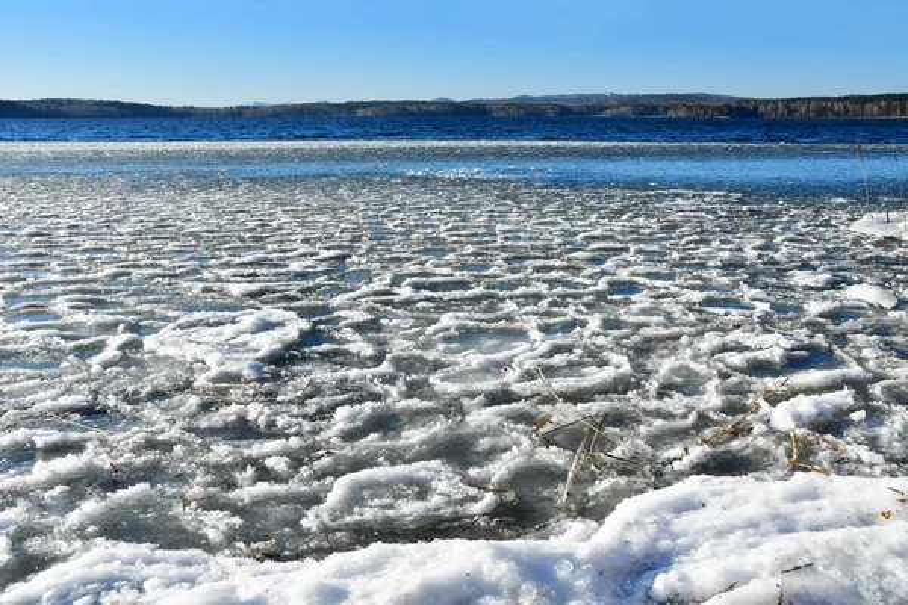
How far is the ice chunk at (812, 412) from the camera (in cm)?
310.0
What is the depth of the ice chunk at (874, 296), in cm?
511.7
